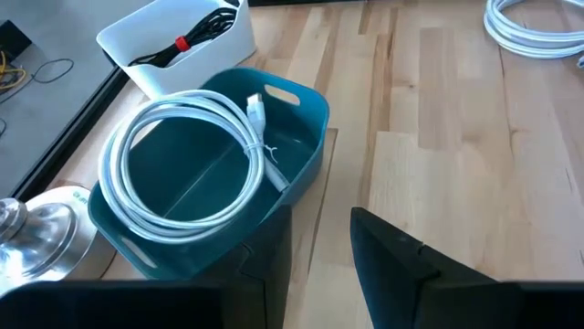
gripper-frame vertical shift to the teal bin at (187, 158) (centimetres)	4.5 down
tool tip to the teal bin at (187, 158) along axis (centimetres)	20.7
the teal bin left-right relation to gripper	left
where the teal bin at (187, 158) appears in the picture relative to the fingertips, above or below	above
